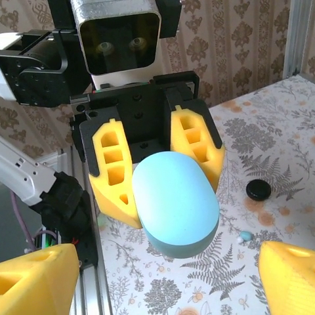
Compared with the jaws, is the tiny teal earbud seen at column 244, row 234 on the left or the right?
From what I can see, right.
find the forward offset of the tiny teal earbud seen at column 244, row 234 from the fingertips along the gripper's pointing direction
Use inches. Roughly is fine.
11 inches or so.
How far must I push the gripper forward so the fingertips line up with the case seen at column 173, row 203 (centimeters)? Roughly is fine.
About 3 centimeters.
